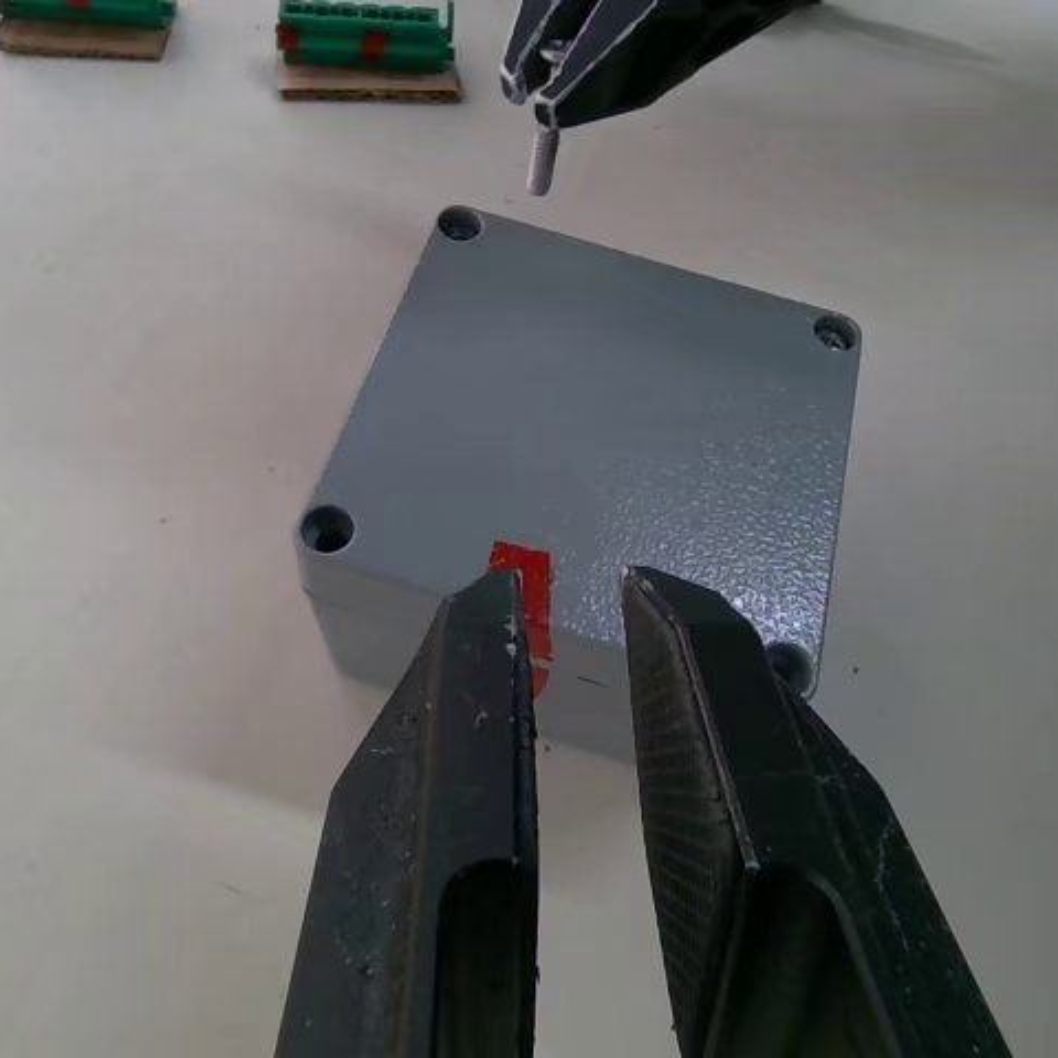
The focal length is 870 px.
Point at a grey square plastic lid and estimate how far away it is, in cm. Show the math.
Location: (605, 408)
Edges: (364, 383), (839, 508)
Size in pixels = √((839 - 364)² + (508 - 383)²) = 491 px
True size ≈ 7.7 cm
Depth = focal length × true size / size in pixels = 870 × 7.7 / 491 = 13.6 cm
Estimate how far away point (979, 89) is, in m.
0.28
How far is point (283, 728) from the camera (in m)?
0.16
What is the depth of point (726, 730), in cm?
6.7
